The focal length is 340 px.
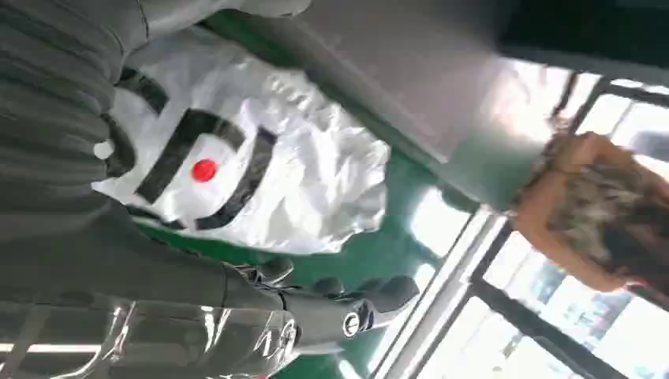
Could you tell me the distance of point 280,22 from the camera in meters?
0.224

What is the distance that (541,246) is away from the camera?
751 millimetres

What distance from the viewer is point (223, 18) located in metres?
0.238

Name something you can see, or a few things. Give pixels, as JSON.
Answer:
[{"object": "parcel", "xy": [277, 165]}]
